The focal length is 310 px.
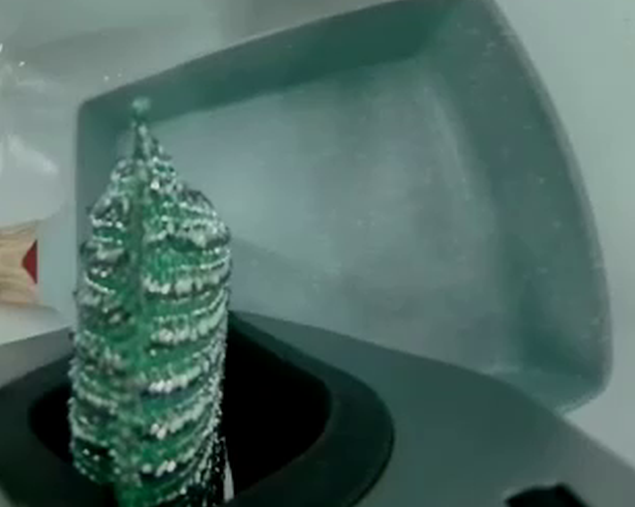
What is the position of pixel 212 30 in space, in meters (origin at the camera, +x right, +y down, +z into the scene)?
(-0.048, -0.115, 0.128)

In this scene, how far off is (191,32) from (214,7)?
0.019 meters

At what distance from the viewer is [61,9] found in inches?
3.44

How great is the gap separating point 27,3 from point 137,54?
7.0cm

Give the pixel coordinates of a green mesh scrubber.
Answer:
[145,288]

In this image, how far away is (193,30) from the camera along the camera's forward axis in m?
0.127

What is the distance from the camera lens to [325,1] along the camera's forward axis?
121 millimetres

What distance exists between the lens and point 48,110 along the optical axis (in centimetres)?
12.1

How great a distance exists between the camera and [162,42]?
0.128m

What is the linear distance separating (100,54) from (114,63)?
0.037 feet

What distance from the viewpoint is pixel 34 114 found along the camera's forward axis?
0.118 metres

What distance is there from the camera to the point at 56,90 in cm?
12.1

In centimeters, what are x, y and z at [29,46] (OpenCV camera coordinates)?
(-16.1, -11.4, 10.0)

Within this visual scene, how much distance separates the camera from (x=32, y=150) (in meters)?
0.120
